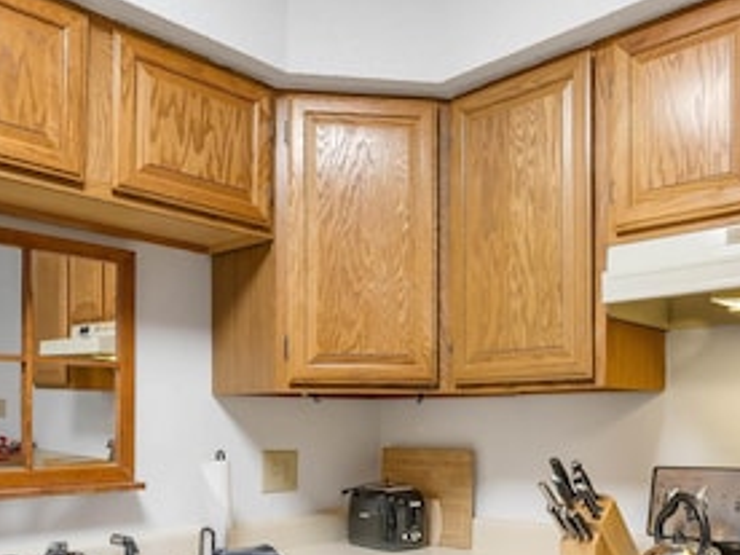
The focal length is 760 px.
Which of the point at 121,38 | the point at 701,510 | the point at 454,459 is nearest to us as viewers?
the point at 701,510

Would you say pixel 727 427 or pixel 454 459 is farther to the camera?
pixel 454 459

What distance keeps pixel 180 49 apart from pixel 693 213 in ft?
3.85

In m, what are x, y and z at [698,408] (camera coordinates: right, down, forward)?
(0.77, 0.30, 1.67)

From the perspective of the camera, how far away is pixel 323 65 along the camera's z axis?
1.97m

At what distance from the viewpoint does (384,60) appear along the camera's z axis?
6.47 ft

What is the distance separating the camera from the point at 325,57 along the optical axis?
1.97 meters

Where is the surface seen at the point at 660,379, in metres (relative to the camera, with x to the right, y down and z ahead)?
(0.70, 0.24, 1.73)

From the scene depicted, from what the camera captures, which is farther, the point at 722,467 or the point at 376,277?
the point at 376,277

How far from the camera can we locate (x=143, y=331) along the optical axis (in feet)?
6.71

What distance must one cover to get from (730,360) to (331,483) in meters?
1.24

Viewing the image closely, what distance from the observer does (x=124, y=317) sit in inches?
78.8

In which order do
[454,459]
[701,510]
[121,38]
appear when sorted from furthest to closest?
1. [454,459]
2. [121,38]
3. [701,510]

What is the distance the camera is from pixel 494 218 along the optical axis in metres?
1.85

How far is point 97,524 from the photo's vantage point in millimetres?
1880

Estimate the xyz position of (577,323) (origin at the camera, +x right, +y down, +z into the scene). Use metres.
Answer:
(0.46, 0.10, 1.63)

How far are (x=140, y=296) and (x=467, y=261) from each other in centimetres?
83

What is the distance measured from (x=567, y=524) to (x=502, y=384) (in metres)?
0.36

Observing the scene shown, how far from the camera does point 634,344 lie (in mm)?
1646

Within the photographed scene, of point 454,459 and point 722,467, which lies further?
point 454,459

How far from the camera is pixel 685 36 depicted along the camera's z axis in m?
1.55

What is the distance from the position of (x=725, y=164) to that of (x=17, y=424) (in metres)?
1.62

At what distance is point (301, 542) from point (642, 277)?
1327mm
